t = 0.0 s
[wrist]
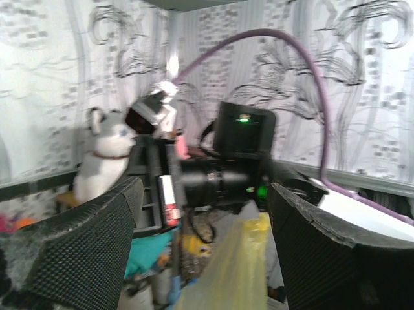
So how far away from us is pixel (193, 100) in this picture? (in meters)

0.953 m

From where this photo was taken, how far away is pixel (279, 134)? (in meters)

0.790 m

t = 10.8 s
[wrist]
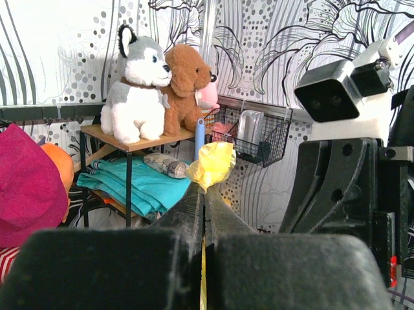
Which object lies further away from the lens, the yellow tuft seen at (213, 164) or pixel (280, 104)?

pixel (280, 104)

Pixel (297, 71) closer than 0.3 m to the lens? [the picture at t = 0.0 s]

no

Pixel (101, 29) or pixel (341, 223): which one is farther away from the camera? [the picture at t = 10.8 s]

pixel (101, 29)

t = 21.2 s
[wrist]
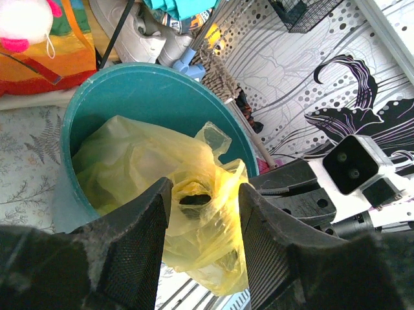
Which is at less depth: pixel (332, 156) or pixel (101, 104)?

pixel (332, 156)

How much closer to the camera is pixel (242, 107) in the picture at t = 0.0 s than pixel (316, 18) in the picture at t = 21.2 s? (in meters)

0.400 m

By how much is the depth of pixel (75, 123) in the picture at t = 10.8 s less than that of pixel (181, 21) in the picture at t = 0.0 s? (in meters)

0.264 m

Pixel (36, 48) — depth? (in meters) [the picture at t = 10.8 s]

0.542 m

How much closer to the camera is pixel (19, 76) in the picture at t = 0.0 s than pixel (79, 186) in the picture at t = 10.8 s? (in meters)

0.147 m

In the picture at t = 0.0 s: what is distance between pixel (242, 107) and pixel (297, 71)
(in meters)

0.516 m

